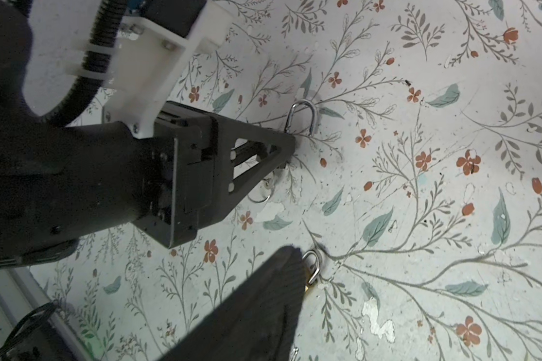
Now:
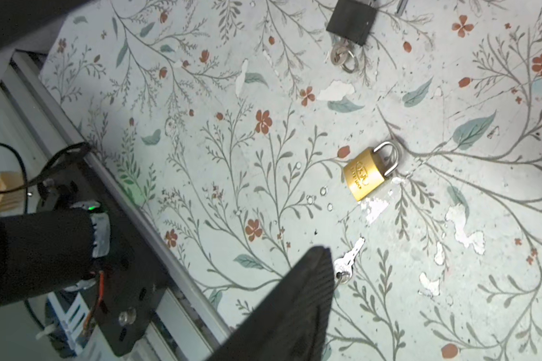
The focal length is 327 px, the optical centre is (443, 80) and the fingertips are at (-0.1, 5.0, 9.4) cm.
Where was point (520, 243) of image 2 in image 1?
[421, 324]
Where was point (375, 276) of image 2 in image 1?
out of view
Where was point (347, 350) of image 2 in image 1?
out of view
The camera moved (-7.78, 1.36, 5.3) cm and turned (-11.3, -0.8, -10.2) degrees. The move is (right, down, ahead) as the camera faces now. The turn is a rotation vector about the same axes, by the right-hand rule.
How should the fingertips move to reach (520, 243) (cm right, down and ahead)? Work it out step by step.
Same point in image 1: (421, 324)
Lens distortion: small
Corrected for the turn = (421, 324) rotated by (11.3, 0.8, 10.2) degrees = (395, 229)
Shift in x = 395 - 520 = -125 px
Pixels from centre = 395 - 443 = -48 px
Depth = (focal length · move right - pixels from centre · move ahead) / shift = (327 · (-7.78) - (-48) · 5.3) / (-125) = (-2544.06 - (-254.4)) / (-125) = -2289.66 / (-125) = 18.3 cm
Right of the camera ≈ 4.3 cm
Down from the camera ≈ 8.6 cm
From the fingertips = (right, down, depth) - fingertips = (4.3, 8.6, 18.3) - (-0.1, 5.0, 9.4) = (4.4, 3.6, 8.9) cm
Between the fingers? no
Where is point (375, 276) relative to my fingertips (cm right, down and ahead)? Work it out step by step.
Same point in image 1: out of view, so can't triangulate
Estimated depth ≈ 21.3 cm
Right of the camera ≈ -4.4 cm
Down from the camera ≈ 12.0 cm
From the fingertips = (right, down, depth) - fingertips = (-4.4, 12.0, 21.3) - (-0.1, 5.0, 9.4) = (-4.3, 7.0, 11.9) cm
Between the fingers? no
